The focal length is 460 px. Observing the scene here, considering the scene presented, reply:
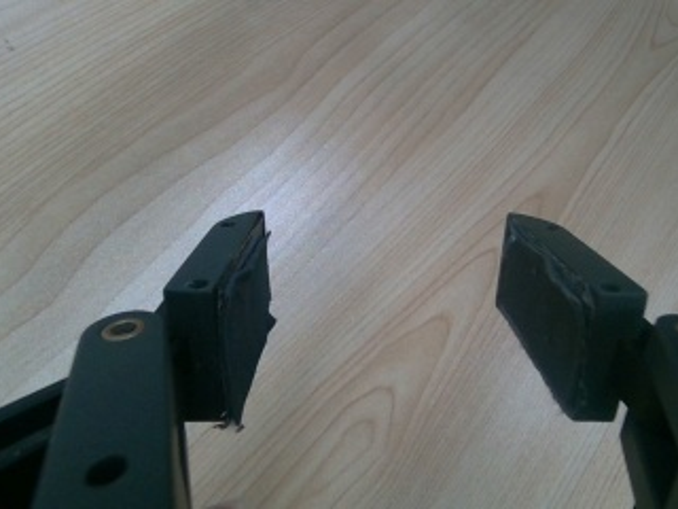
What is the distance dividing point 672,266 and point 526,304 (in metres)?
0.158

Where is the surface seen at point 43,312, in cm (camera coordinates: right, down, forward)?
(-10.2, 2.0, 16.2)

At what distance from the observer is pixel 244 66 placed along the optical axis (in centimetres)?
21.1

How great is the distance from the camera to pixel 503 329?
0.186 meters

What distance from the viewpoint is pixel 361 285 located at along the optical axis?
0.602 feet

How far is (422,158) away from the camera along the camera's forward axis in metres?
0.209

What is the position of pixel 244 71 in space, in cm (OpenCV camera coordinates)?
(-4.3, -8.3, 21.0)

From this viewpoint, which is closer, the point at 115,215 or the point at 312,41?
the point at 115,215

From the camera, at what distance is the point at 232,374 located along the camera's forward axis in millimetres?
83

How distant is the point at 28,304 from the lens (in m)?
0.162

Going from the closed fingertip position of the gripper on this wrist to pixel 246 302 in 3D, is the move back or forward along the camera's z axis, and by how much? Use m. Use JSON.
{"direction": "back", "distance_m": 0.020}

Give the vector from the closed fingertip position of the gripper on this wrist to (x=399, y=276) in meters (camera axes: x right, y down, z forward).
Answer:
(0.011, 0.007, 0.076)

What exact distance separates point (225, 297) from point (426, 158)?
151 millimetres

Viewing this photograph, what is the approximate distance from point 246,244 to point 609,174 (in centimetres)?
20.4

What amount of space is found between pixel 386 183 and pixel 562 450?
0.420 ft

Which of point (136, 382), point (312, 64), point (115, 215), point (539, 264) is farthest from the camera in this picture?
point (312, 64)

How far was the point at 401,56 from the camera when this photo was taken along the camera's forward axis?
22.9cm

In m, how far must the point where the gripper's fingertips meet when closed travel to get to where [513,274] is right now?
0.029

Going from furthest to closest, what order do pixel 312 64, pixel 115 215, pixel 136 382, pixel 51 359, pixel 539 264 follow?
pixel 312 64 → pixel 115 215 → pixel 51 359 → pixel 539 264 → pixel 136 382

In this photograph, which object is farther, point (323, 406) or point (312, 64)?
point (312, 64)

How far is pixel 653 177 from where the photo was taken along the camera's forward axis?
0.228m

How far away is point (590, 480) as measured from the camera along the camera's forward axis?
0.558 ft

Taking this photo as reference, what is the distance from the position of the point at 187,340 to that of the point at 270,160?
0.129 meters

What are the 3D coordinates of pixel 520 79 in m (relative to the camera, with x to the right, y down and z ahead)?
(0.095, -0.092, 0.236)

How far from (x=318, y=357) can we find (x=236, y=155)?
90 millimetres

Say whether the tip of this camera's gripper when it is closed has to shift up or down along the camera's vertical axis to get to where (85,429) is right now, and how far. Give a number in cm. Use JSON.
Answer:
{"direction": "down", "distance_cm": 1.9}

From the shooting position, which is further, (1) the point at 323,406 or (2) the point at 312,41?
(2) the point at 312,41
